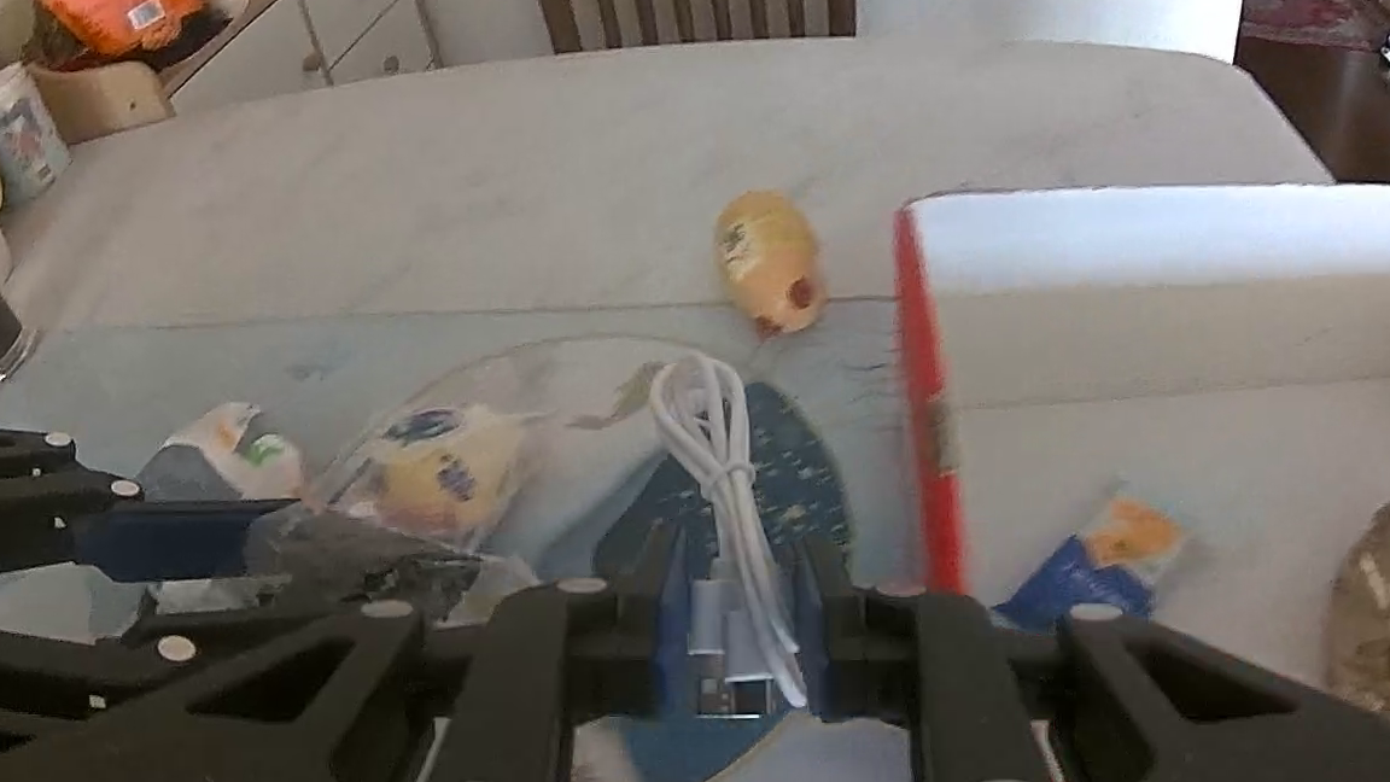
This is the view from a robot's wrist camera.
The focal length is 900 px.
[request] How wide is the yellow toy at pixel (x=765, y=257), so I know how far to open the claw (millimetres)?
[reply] About 48 millimetres across.
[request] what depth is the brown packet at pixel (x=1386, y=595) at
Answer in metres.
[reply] I'd estimate 0.230 metres.
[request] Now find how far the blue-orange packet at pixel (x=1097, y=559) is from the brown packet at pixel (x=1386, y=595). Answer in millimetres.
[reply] Approximately 109 millimetres.
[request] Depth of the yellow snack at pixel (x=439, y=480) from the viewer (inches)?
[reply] Maybe 13.2 inches.
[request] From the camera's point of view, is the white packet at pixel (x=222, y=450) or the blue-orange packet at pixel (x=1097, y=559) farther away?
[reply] That's the white packet.
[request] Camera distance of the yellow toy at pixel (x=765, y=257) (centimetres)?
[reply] Maybe 41.0 centimetres.
